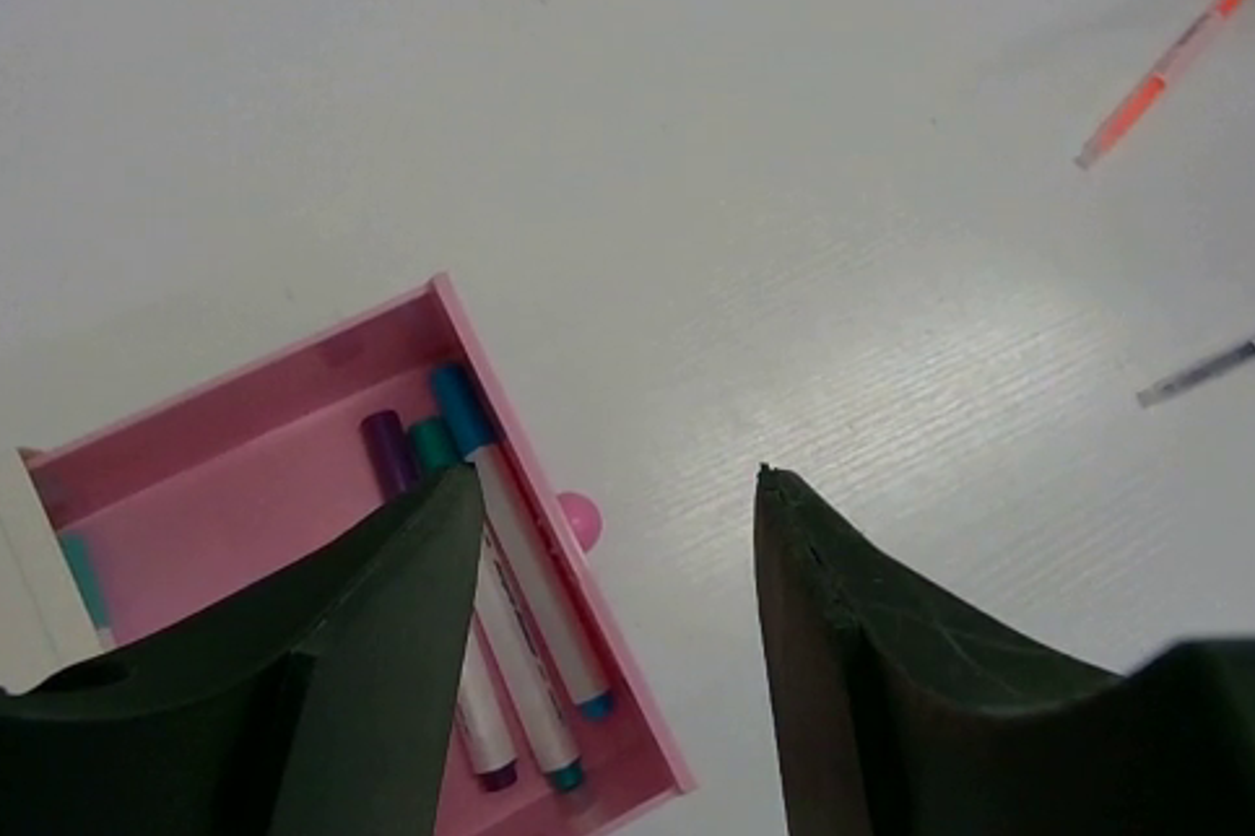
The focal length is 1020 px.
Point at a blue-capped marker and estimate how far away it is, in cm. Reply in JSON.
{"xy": [578, 663], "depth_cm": 31.6}
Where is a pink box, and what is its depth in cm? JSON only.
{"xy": [190, 499], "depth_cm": 32.1}
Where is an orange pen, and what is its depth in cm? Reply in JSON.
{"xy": [1201, 32], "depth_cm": 48.0}
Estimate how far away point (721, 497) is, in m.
0.418
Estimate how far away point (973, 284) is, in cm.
44.5
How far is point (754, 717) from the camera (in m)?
0.401
